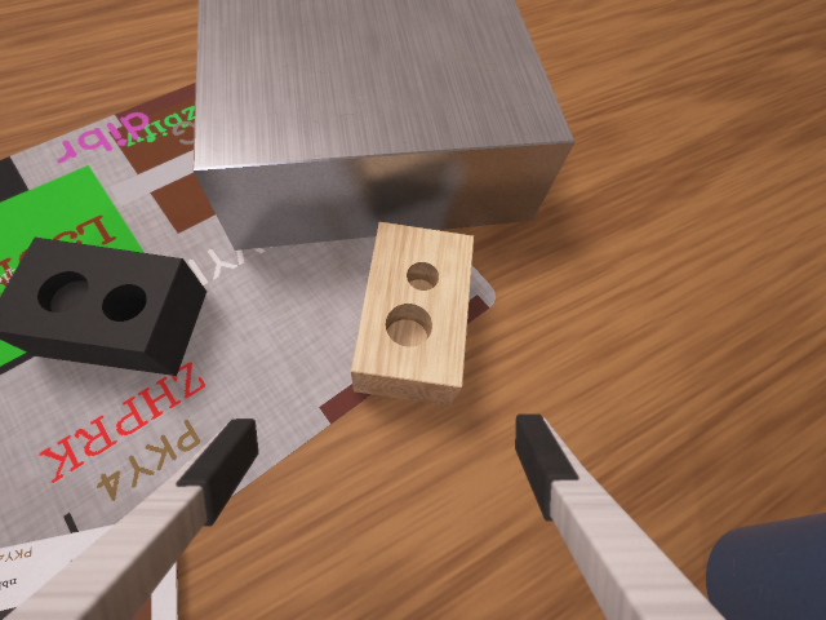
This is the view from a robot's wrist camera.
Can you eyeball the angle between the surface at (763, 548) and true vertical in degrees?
7

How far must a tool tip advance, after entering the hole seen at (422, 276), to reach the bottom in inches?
0.7

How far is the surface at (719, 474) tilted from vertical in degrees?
90

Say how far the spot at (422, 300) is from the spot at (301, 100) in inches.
4.6

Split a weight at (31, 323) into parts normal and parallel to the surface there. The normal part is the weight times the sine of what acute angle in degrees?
90

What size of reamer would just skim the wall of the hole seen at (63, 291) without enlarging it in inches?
0.8

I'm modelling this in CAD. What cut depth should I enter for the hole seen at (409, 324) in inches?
0.8

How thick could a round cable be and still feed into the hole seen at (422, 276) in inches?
0.6

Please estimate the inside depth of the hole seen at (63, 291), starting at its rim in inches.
0.4

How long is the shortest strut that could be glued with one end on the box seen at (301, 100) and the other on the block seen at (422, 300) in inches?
0.6

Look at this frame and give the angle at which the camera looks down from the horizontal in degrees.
65

